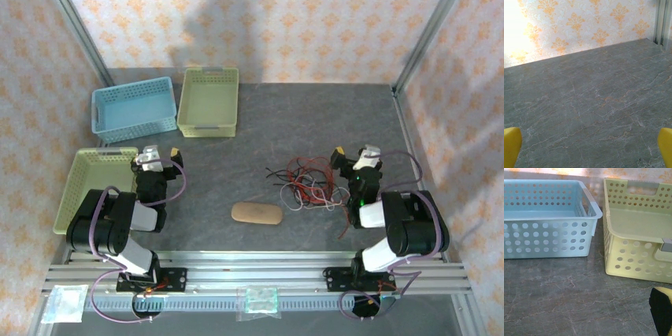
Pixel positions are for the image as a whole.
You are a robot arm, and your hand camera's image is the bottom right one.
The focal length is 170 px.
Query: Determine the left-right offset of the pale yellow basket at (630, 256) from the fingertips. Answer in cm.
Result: 8.7cm right.
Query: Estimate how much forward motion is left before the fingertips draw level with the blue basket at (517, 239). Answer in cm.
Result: 15.7cm.
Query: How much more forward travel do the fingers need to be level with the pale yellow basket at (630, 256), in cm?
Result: 12.4cm.
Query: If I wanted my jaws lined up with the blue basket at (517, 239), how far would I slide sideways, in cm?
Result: 7.8cm left.
